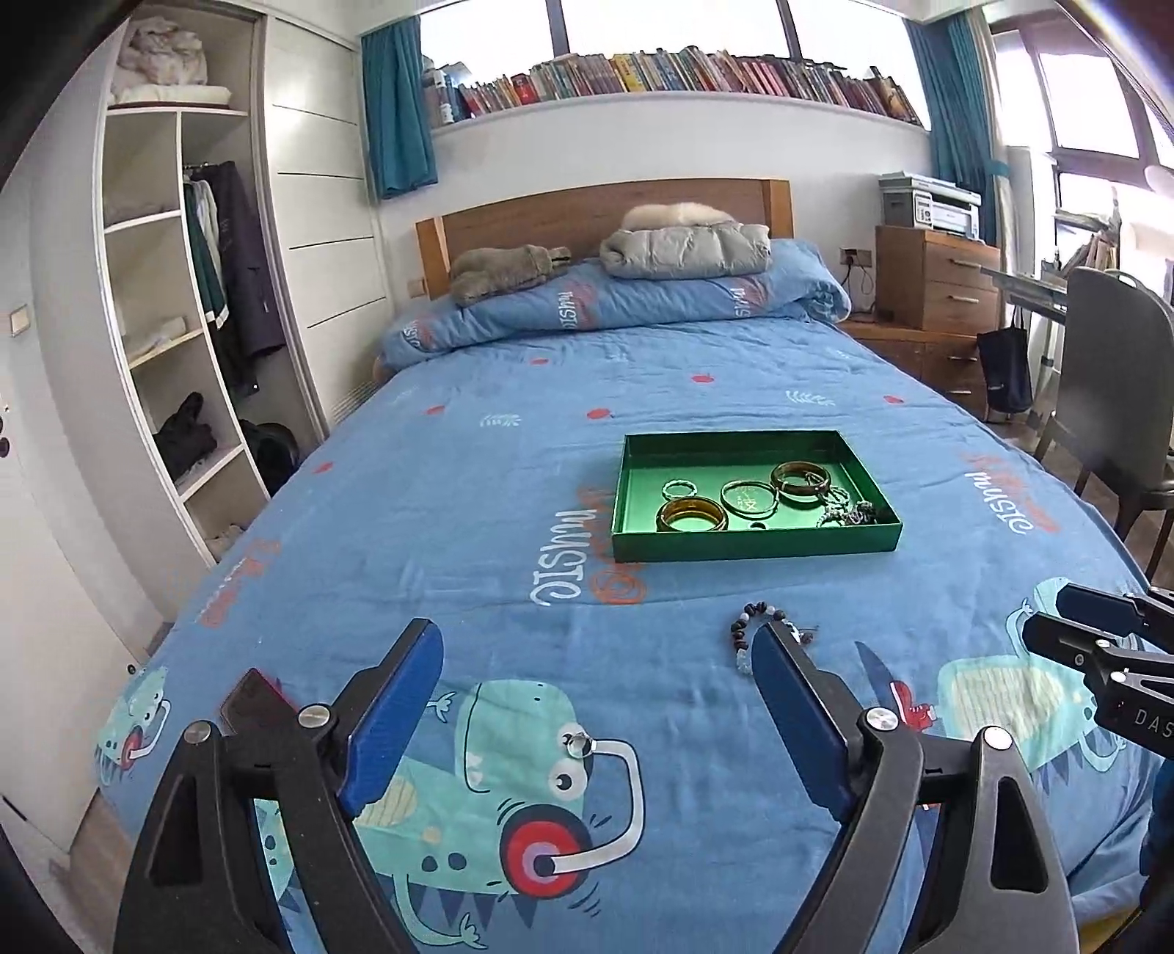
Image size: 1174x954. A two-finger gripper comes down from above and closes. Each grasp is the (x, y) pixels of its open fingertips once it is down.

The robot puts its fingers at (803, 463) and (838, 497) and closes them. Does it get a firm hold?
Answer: No

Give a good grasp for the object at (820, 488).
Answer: [[768, 476], [824, 501]]

